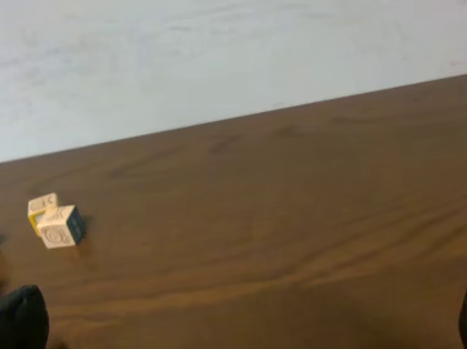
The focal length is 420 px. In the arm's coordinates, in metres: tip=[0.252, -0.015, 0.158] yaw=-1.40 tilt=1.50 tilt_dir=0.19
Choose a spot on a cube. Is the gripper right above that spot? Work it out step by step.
Cube: pixel (61, 226)
Spot straight below the gripper: below the image
Gap right in the image ≈ -0.200 m
Gap up in the image ≈ 0.247 m
Image right, in the arm's axes = (cos(yaw), sin(yaw)) = (cos(-1.40), sin(-1.40)) = (0.170, -0.985)
Image up, in the arm's axes = (-sin(yaw), cos(yaw)) = (0.985, 0.170)
Move = gap right · image right + gap up · image up = -0.200 · (0.170, -0.985) + 0.247 · (0.985, 0.170) = (0.209, 0.239) m
New position = tip + move = (0.252, -0.015) + (0.209, 0.239) = (0.461, 0.224) m
Length of the move = √(0.209² + 0.239²) = 0.317 m
Lined up (within 0.02 m)? 0.317 ≥ 0.02, so no
